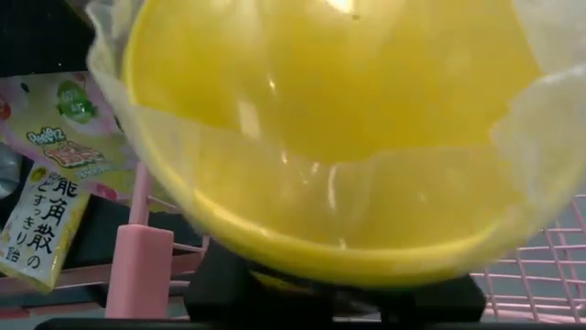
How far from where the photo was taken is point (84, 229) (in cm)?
40.8

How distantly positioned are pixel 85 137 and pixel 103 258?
0.22m

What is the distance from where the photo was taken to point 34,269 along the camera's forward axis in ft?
1.25

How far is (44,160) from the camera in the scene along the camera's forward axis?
0.30m

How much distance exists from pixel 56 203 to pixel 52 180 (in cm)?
3.8

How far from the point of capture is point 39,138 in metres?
0.27

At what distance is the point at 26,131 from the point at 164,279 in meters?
0.23

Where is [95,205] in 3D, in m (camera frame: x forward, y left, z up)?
(0.416, 0.272, -0.055)

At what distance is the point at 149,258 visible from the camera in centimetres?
14.1

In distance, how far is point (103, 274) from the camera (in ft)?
1.32

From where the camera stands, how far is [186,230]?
37.4cm

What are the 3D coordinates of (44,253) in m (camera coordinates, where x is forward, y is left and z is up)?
(0.383, 0.315, -0.111)

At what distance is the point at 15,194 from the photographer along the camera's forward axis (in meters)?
0.45

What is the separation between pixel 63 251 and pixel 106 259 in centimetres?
5.3

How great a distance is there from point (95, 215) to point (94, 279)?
85 mm

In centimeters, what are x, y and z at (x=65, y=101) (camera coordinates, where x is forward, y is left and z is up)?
(23.1, 17.5, 5.0)

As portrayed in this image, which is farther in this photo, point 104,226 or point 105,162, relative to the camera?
point 104,226

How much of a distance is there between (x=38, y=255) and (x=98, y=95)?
29.7cm

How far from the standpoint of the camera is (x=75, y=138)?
250 mm
